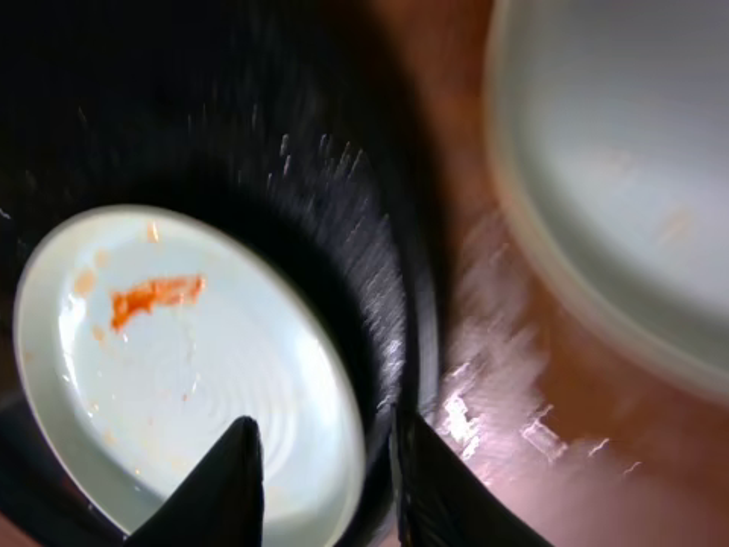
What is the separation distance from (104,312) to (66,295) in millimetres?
24

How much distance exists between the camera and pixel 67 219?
222 millimetres

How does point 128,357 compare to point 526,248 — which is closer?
point 526,248

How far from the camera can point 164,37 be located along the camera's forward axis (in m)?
0.185

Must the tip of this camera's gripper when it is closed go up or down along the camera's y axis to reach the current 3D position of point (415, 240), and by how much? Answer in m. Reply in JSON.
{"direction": "up", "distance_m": 0.046}

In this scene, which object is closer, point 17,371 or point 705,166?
point 705,166

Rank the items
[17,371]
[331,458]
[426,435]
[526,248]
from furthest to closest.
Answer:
1. [17,371]
2. [331,458]
3. [526,248]
4. [426,435]

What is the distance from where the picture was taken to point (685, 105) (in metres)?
0.147

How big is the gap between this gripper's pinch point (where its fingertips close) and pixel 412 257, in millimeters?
103

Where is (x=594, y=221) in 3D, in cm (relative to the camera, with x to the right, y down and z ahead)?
(7.2, -1.6, 16.3)

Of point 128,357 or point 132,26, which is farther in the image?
point 128,357

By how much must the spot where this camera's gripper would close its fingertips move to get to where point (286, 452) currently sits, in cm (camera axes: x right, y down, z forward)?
(-2.6, 4.8, 13.2)

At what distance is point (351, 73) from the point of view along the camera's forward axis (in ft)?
0.562

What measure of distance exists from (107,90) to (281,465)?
186 mm

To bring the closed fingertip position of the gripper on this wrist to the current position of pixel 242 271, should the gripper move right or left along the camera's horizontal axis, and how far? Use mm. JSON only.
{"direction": "left", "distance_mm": 41}

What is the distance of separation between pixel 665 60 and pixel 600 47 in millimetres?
17

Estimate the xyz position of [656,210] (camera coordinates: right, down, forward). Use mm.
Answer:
(84, -18, 152)

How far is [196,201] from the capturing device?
204 millimetres

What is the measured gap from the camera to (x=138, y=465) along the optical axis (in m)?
0.262

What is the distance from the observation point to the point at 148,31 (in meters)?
0.186

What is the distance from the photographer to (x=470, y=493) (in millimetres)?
65

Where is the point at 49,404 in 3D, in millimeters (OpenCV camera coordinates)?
(-178, 75, 260)

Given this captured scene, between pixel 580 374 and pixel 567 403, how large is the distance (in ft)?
0.041

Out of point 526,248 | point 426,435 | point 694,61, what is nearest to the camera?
point 426,435

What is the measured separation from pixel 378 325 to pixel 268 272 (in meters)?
0.050

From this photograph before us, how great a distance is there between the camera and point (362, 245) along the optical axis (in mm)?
188
